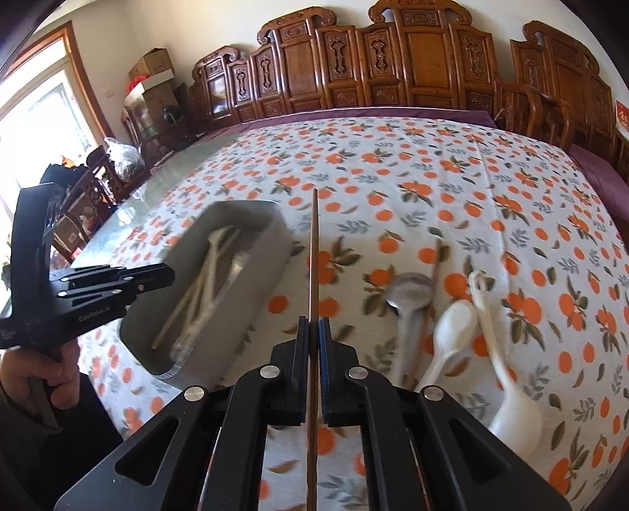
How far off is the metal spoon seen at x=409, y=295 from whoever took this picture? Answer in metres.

0.189

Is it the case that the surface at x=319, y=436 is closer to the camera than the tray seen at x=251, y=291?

yes

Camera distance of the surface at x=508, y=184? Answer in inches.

10.4

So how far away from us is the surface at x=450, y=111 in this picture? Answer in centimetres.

80.6

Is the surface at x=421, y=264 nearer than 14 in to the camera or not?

yes

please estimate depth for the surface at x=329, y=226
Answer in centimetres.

28.5

